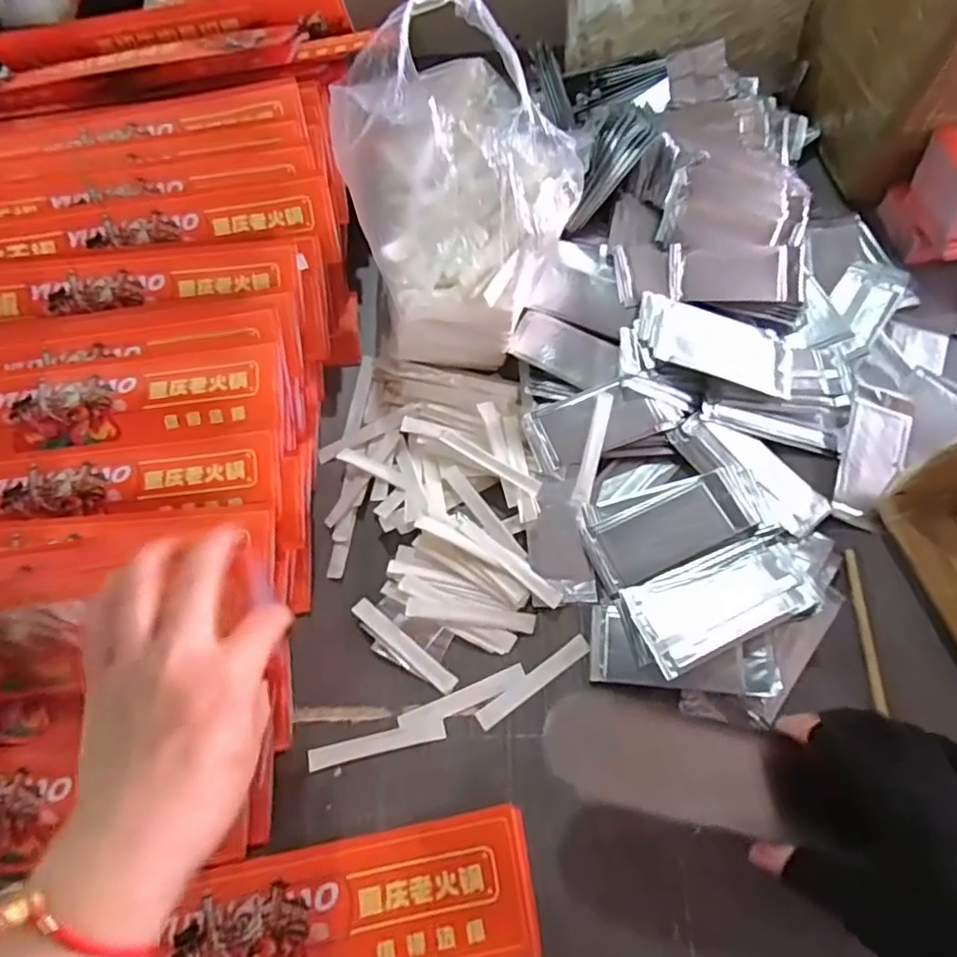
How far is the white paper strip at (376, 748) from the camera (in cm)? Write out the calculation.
Endpoints: (308, 762), (445, 726)
Actual size ≈ 9.6 cm
Size in the image = √((445 − 308)² + (762 − 726)²) = 142 px
Focal length ≈ 610 px
Distance = focal length × actual size ÷ size in the image = 610 × 9.6 ÷ 142 = 41.2 cm
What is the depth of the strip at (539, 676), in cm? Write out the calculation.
Endpoints: (478, 723), (586, 641)
Actual size ≈ 9.5 cm
Size in the image = √((586 − 478)² + (723 − 641)²) = 136 px
Distance = focal length × actual size ÷ size in the image = 610 × 9.5 ÷ 136 = 42.6 cm
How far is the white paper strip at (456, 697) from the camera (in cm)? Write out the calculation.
Endpoints: (399, 726), (524, 673)
Actual size ≈ 9.4 cm
Size in the image = √((524 − 399)² + (726 − 673)²) = 136 px
Distance = focal length × actual size ÷ size in the image = 610 × 9.4 ÷ 136 = 42.2 cm
